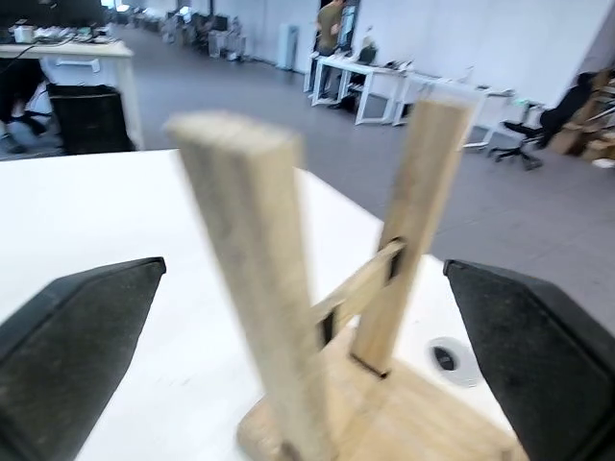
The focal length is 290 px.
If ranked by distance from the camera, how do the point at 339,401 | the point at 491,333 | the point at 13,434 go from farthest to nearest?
the point at 339,401 > the point at 491,333 > the point at 13,434

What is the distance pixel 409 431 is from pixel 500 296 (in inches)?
7.83

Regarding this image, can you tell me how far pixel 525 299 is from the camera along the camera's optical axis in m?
0.064

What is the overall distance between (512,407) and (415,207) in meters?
0.131

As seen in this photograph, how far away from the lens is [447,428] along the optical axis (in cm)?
23.0

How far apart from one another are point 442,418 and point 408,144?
0.215 meters

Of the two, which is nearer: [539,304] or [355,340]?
[539,304]

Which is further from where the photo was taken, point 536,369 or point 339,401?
point 339,401

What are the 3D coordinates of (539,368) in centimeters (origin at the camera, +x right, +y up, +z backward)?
(4.8, -2.5, -6.0)

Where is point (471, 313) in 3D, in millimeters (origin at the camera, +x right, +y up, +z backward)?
(48, -19, -85)

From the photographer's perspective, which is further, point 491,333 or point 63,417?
point 491,333

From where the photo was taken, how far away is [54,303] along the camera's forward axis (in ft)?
0.186

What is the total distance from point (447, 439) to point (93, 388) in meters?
0.250

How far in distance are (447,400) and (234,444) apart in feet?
0.582

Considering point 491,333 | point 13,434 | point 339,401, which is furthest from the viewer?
point 339,401

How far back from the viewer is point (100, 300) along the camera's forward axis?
6.8 centimetres

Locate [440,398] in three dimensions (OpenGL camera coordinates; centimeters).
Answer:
(11.5, -12.9, -25.0)

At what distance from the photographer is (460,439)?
0.737 feet

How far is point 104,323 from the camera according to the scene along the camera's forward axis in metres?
0.070

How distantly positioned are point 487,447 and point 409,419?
6.2 centimetres

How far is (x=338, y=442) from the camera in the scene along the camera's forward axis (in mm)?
208

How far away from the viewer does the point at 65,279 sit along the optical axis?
65 millimetres

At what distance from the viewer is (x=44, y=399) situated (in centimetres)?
5.1
